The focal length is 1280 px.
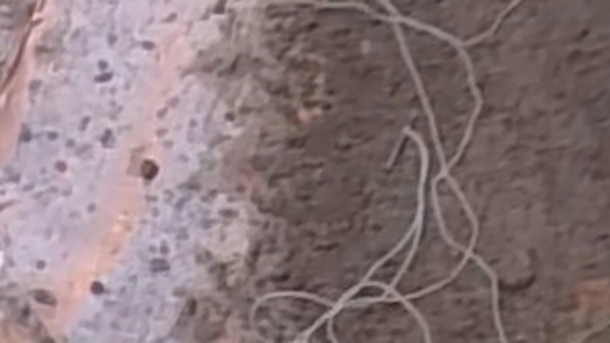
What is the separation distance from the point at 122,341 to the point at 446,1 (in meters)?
0.313

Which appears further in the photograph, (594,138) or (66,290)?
(594,138)

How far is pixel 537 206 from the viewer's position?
0.740 m

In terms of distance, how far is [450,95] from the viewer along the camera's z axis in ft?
2.562

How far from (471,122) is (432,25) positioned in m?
0.081

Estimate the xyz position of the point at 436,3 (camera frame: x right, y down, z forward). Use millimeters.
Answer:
(83, -107, 828)

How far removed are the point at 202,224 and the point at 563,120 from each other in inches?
8.88

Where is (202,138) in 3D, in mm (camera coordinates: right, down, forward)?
(-61, -20, 761)

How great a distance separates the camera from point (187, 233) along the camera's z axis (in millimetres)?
720

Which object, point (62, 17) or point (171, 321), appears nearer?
point (171, 321)

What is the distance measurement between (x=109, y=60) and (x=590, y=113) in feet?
0.963

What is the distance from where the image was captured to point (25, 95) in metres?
0.763

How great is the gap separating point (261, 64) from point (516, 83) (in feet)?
0.508

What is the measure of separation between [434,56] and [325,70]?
0.068 m

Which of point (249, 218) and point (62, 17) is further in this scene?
point (62, 17)

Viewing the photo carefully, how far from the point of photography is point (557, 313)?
0.703 metres

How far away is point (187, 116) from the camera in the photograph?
766 mm

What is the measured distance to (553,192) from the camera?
74.9 centimetres

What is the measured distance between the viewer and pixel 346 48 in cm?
80.4

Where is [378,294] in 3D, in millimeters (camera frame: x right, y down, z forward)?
(40, 67, 695)

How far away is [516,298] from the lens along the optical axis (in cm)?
70.5
